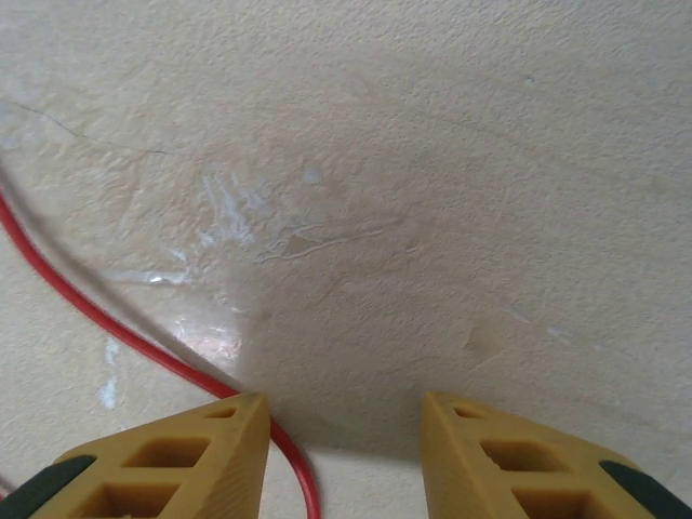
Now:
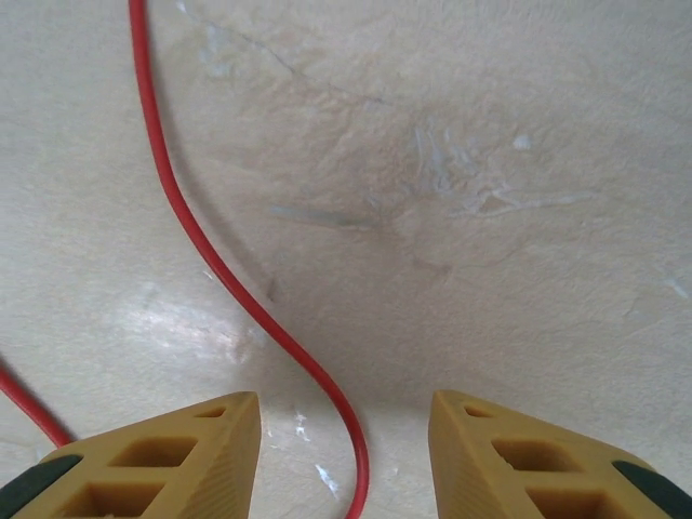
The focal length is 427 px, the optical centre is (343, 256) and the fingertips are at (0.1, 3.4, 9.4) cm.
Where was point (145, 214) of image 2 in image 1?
out of view
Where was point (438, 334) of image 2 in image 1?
[274, 383]
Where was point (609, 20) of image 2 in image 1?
[374, 31]
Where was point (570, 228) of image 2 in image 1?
[384, 260]
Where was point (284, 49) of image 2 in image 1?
[61, 112]
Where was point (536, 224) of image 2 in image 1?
[347, 259]
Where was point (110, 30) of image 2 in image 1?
out of view
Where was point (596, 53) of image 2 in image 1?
[368, 69]
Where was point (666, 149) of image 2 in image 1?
[469, 162]
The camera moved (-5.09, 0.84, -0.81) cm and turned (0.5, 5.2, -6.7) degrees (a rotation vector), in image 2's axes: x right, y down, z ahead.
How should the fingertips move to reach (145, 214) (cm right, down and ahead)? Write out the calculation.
Match in image 1: out of view, so can't triangulate
Estimated depth: about 10.3 cm
Right of the camera = (x - centre x) * depth / focal length = (145 - 343) * 10.3 / 427 = -4.8 cm
Down from the camera = (y - centre y) * depth / focal length = (214 - 256) * 10.3 / 427 = -1.0 cm
Offset = (right, down, depth) - fingertips = (-4.8, -1.0, 10.3) - (0.1, 3.4, 9.4) = (-4.9, -4.4, 0.9) cm
Would closing now pinch that exact spot? no
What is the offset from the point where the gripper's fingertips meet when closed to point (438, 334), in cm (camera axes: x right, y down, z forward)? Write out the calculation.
Match in image 1: (274, 383)
Lens distortion: small
Without the rotation = (274, 383) rotated by (-0.5, -5.2, 6.7) degrees = (218, 378)
Disparity in x = 218 - 438 = -220 px
Pixels from centre = 218 - 343 = -125 px
Depth = (focal length * move right - pixels from centre * move ahead) / disparity = (427 * (-5.09) - (-125) * (-0.81)) / (-220) = (-2173.43 - 101.25) / (-220) = -2274.68 / (-220) = 10.3 cm
Right of the camera = (x - centre x) * depth / focal length = (438 - 343) * 10.3 / 427 = 2.3 cm
Down from the camera = (y - centre y) * depth / focal length = (334 - 256) * 10.3 / 427 = 1.9 cm
Offset = (right, down, depth) - fingertips = (2.3, 1.9, 10.3) - (0.1, 3.4, 9.4) = (2.2, -1.5, 0.9) cm
Would closing now pinch that exact spot? no
